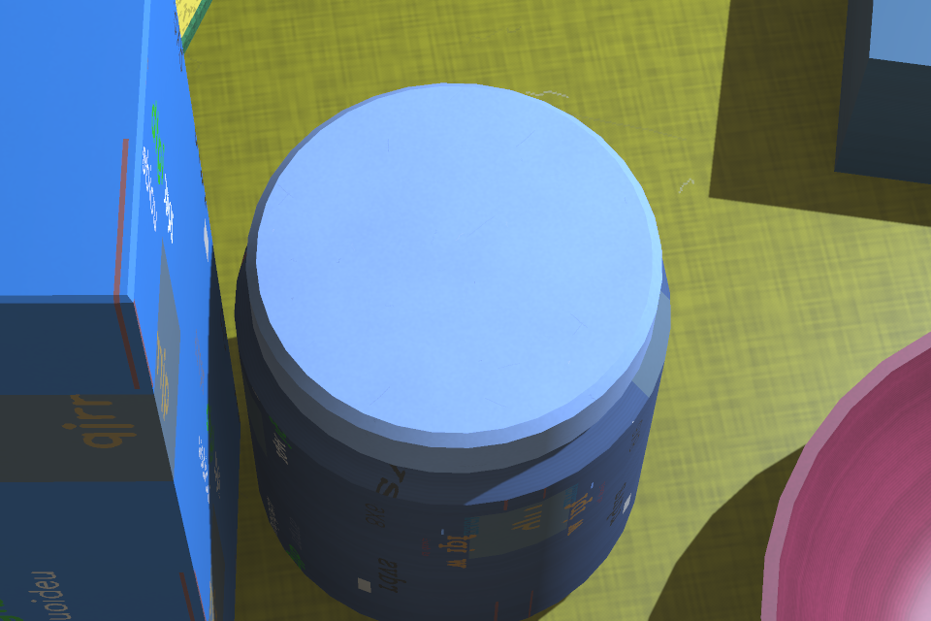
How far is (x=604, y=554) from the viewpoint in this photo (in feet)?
1.623

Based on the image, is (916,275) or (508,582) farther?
(916,275)

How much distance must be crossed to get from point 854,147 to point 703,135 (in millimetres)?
37

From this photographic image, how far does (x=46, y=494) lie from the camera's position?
1.223ft

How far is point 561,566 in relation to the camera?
18.70 inches

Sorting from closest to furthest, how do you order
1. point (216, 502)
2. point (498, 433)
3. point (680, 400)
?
point (498, 433) < point (216, 502) < point (680, 400)

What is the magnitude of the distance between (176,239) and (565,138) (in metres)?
0.097

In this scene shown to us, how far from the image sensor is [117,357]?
1.084 ft

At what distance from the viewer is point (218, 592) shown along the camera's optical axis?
45.5 centimetres

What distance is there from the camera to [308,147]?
441 millimetres

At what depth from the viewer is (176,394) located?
1.225ft

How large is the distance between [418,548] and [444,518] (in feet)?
0.055

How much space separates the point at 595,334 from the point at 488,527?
1.75 inches

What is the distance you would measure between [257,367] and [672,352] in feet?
0.405

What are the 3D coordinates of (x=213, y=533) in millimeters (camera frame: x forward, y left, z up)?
(445, 48, -42)

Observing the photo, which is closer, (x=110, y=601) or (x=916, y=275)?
(x=110, y=601)

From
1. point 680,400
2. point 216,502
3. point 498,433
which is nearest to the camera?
point 498,433

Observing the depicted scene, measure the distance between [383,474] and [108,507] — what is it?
0.219ft

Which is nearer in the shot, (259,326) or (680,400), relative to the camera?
(259,326)

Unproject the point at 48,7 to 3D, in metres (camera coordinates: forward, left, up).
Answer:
(0.337, 0.060, 0.044)

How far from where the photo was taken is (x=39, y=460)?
361 mm

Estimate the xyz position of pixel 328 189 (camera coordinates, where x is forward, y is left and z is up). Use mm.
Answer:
(437, 26, 23)

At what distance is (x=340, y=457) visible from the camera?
43.1 cm
